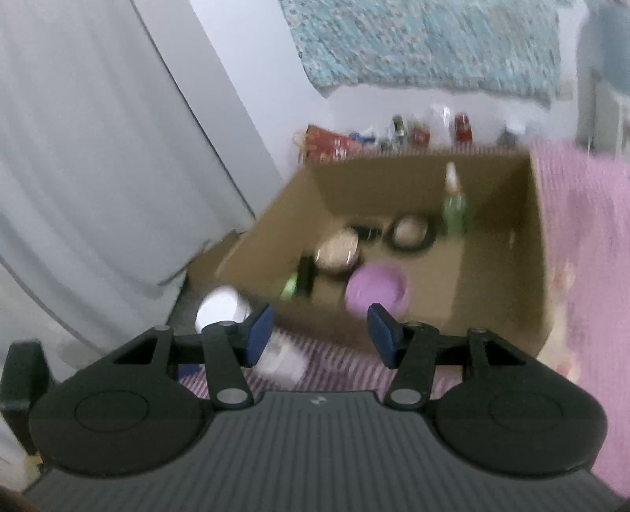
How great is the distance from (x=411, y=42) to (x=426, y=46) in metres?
0.076

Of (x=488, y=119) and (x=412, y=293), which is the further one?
(x=488, y=119)

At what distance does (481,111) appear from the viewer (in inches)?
48.73

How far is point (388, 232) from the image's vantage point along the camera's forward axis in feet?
1.354

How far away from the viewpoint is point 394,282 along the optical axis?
34.8 centimetres

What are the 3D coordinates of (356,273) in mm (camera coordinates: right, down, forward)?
(44, 36, 375)

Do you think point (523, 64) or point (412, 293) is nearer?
point (412, 293)

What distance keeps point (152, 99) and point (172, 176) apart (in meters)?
0.354

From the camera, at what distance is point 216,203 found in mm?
1340

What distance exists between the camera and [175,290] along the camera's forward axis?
1.205m

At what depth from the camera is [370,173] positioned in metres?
0.406

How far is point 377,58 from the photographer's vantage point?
1248mm

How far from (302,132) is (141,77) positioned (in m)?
0.816

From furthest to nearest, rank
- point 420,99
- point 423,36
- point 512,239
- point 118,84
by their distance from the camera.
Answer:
1. point 420,99
2. point 423,36
3. point 118,84
4. point 512,239

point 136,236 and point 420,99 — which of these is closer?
point 136,236

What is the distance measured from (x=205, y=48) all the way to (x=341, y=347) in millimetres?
1132

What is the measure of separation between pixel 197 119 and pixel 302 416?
4.498ft

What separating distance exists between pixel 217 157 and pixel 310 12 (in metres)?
0.912

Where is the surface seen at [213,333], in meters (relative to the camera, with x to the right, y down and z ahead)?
(-0.036, 0.029, 0.088)

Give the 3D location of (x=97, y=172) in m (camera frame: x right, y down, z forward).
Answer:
(-0.824, -0.268, 0.805)

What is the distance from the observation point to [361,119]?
1.554m

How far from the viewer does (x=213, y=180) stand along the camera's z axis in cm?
129.8

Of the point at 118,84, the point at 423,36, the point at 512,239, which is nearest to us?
the point at 512,239
